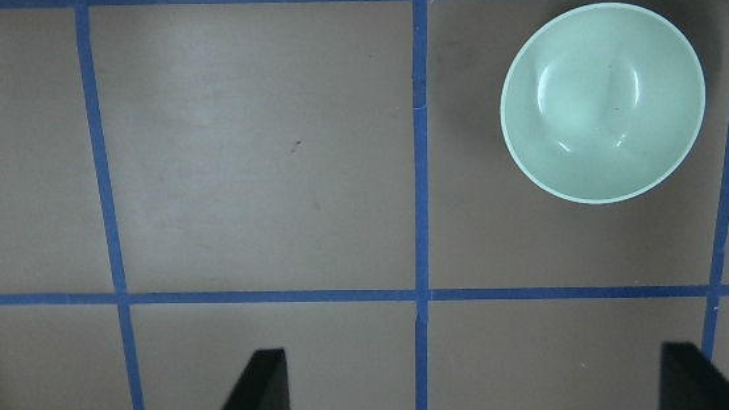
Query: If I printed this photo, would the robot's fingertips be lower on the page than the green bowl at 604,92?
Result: Yep.
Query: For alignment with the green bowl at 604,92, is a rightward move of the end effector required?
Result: yep
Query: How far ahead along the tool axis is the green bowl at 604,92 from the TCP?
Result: Approximately 30.3 cm.
